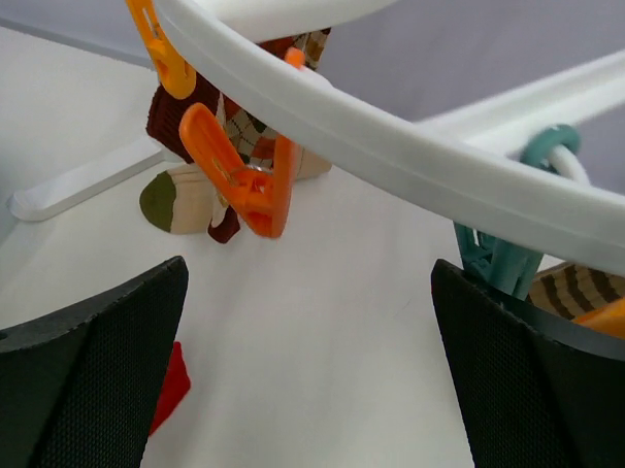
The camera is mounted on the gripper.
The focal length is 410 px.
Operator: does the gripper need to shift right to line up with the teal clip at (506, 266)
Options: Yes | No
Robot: Yes
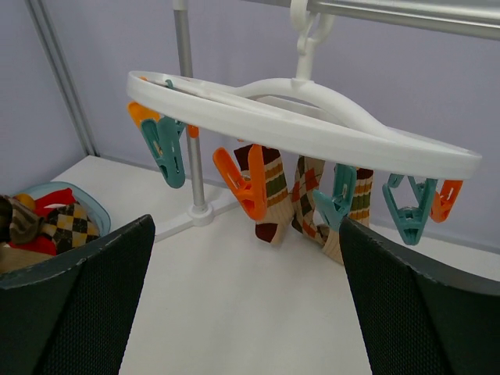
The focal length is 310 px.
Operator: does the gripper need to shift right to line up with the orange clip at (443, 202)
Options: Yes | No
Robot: Yes
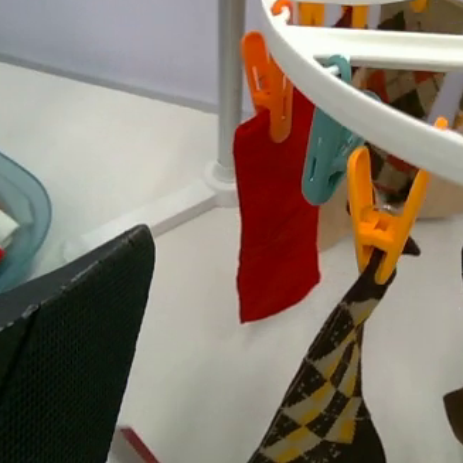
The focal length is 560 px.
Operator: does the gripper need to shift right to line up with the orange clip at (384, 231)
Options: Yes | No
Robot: Yes
